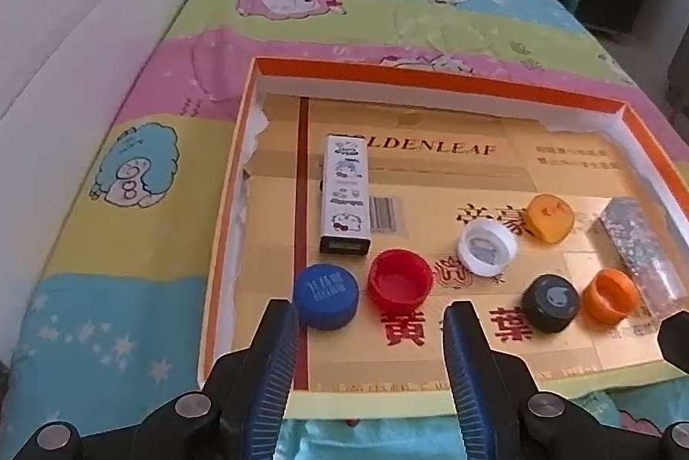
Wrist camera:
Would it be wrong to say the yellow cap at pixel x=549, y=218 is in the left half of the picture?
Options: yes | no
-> yes
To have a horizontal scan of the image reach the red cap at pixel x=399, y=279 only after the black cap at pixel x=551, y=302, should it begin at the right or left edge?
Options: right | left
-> right
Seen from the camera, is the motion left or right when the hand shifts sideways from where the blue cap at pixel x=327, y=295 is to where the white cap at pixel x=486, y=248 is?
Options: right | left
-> right
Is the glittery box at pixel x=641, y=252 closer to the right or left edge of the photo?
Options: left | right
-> right
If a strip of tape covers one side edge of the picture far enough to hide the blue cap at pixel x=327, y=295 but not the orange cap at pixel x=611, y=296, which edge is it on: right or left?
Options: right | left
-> left
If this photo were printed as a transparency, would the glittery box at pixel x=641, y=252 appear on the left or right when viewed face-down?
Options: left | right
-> left
